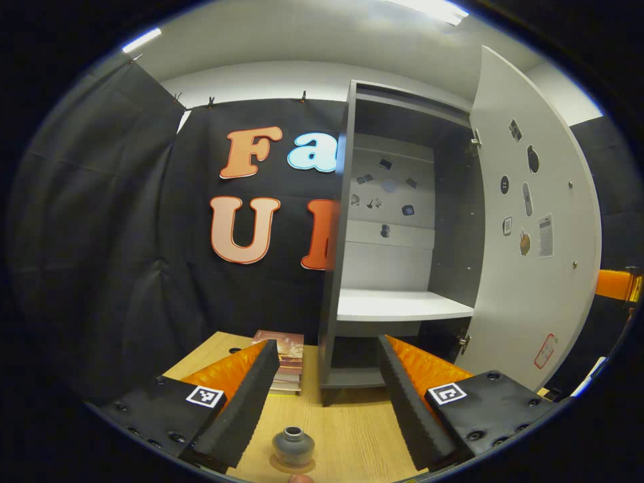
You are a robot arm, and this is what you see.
Given point (x=491, y=297) and point (x=388, y=373), return the one farther from the camera. Point (x=491, y=297).
Along the viewing direction, how far away is the grey cabinet at (x=335, y=268)? In millimetres, please. Approx. 412 mm.
closer one? point (x=310, y=185) / point (x=501, y=334) Point (x=501, y=334).
From the camera, how far is point (x=372, y=212)? In millimetres, please. Approx. 723 mm.
I'd like the distance from the camera to point (x=235, y=98). In millimetres, please. Approx. 930 mm.
Say whether point (x=192, y=194) is located less than 390 mm from the camera that shot this. No.
Could you tell me how far apart the grey cabinet at (x=335, y=268) and point (x=235, y=98) really are? In millimetres, please. Approx. 1259 mm.
